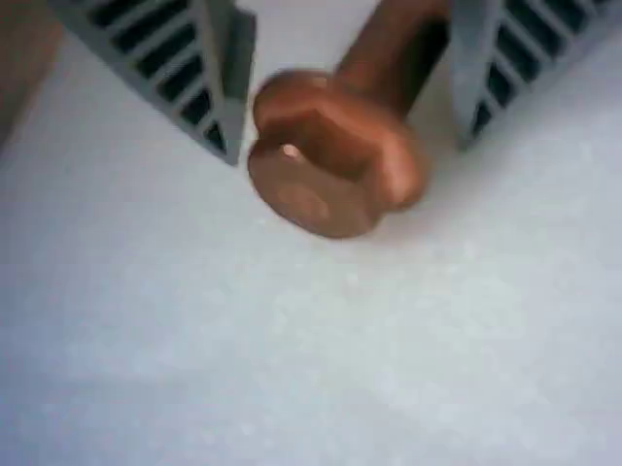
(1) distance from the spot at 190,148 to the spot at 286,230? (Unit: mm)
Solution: Close to 39 millimetres.
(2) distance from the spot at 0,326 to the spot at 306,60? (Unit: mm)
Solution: Close to 112 millimetres.
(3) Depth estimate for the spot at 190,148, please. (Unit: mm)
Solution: About 117 millimetres from the camera.
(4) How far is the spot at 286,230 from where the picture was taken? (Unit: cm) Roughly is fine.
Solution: Approximately 14 centimetres.
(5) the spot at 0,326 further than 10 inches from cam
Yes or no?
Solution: No
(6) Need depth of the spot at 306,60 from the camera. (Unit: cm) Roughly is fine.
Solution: About 12 centimetres.
